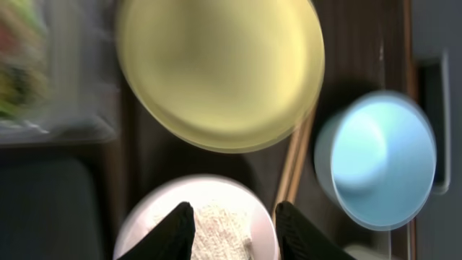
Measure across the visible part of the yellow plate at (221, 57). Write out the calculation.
Physical span ≈ 17.9 cm
Edges: (125, 76), (323, 76)
Span in pixels = 323 - 125 = 198 px
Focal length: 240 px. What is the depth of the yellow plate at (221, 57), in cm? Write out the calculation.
Depth = focal length * physical span / span in pixels = 240 * 17.9 / 198 = 21.7 cm
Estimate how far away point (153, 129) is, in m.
0.21
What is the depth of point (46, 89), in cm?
19.0
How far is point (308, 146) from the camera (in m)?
0.25
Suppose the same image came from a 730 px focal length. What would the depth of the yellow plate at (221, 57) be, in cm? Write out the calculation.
Depth = focal length * physical span / span in pixels = 730 * 17.9 / 198 = 66.0 cm
